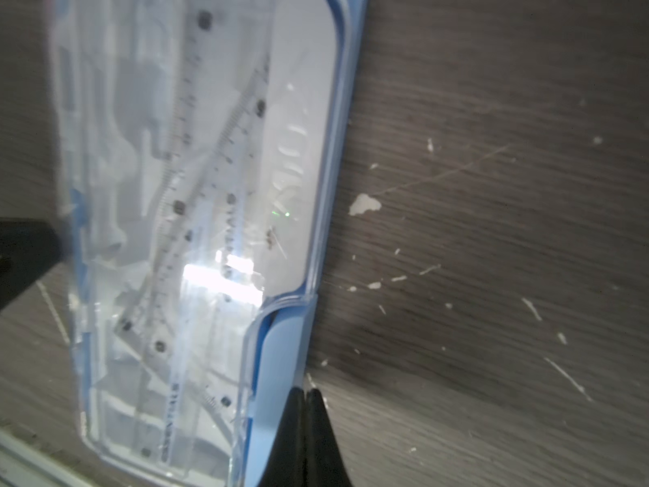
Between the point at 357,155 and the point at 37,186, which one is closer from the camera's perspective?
the point at 357,155

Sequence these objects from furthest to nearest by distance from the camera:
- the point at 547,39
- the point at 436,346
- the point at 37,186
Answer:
the point at 37,186, the point at 436,346, the point at 547,39

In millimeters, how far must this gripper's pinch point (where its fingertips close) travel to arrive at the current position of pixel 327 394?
25

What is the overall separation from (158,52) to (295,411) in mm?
115

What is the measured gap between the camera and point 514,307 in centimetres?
9.5

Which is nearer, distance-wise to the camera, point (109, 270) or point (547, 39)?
point (547, 39)

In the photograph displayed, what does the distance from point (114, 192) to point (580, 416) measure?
0.183 metres

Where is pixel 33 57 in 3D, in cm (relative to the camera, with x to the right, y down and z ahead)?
(-12.6, -7.5, 11.3)

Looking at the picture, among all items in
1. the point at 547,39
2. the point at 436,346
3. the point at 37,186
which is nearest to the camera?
the point at 547,39

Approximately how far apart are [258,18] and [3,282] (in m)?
0.121

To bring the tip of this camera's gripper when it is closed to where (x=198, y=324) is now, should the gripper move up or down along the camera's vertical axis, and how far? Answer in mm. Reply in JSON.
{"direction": "up", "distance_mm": 24}

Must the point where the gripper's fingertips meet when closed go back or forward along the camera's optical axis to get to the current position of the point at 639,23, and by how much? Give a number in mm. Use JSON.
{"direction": "back", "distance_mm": 20}

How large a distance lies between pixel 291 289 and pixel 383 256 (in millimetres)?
36

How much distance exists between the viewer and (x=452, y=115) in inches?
3.42

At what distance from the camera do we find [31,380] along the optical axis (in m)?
0.161

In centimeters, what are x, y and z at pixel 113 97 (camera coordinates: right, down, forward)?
(-7.5, -4.9, 9.5)

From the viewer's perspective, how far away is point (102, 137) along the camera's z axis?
98 millimetres

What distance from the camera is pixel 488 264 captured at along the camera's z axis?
94 mm

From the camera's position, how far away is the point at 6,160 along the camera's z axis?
0.129 metres

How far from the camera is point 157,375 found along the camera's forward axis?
0.106 metres

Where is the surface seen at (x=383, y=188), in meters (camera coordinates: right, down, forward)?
(0.020, -0.018, 0.096)

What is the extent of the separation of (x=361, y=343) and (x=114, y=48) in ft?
0.441

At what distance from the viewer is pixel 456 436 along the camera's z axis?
109 mm

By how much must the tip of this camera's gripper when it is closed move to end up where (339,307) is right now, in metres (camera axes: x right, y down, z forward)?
(0.009, -0.028, 0.013)

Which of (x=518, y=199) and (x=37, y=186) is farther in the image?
(x=37, y=186)

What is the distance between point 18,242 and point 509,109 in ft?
0.551

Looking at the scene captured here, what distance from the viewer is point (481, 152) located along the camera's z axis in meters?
0.087
